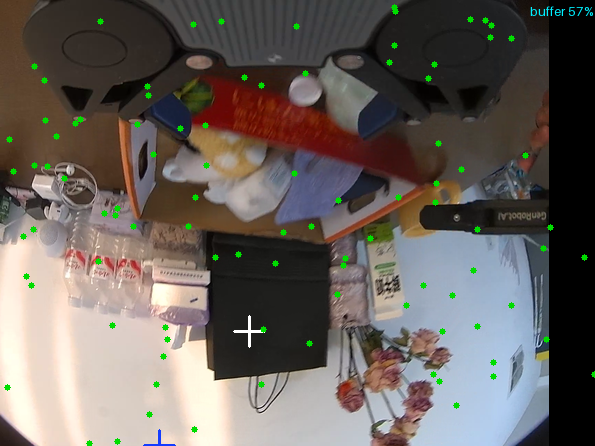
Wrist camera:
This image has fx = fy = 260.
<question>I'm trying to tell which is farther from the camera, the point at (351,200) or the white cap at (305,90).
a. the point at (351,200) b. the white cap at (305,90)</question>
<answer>a. the point at (351,200)</answer>
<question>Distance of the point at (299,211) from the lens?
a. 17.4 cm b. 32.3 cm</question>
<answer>b. 32.3 cm</answer>
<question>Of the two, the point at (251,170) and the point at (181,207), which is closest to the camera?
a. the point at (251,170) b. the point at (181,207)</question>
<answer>a. the point at (251,170)</answer>
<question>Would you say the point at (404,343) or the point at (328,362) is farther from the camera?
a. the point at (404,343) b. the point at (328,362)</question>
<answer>b. the point at (328,362)</answer>
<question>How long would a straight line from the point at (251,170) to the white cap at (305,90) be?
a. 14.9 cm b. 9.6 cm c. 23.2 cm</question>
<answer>b. 9.6 cm</answer>
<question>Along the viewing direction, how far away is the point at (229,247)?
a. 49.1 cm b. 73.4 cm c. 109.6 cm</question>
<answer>a. 49.1 cm</answer>
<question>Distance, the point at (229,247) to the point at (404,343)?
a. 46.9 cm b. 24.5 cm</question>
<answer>a. 46.9 cm</answer>
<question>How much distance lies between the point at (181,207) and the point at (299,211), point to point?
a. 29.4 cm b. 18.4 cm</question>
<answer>b. 18.4 cm</answer>
